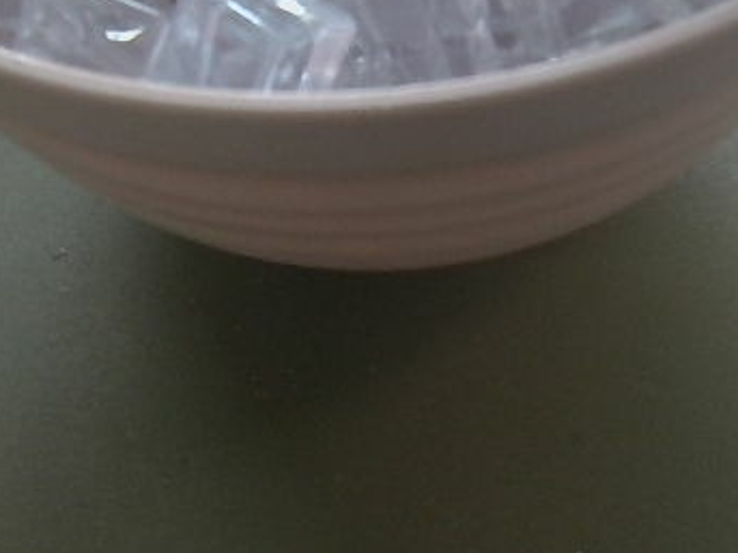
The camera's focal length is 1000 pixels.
<question>Please determine whether the surface at 164,104 is closer to the camera than the surface at 239,446.
A. Yes B. No</question>
<answer>A. Yes</answer>
<question>how far is the surface at 603,351 from the surface at 164,104 in real life
A. 0.122m B. 0.057m</question>
<answer>A. 0.122m</answer>
<question>The surface at 590,87 or the surface at 560,493, farther from camera?
A. the surface at 590,87 B. the surface at 560,493</question>
<answer>B. the surface at 560,493</answer>
<question>how much behind the surface at 521,183 is the surface at 603,351
A. 0.070m B. 0.032m</question>
<answer>A. 0.070m</answer>
<question>I need to know if the surface at 293,160 is closer than 0.05m to the camera.
A. Yes B. No</question>
<answer>B. No</answer>
<question>How much is the distance from the surface at 590,87 to the surface at 521,183?</question>
<answer>0.022m</answer>
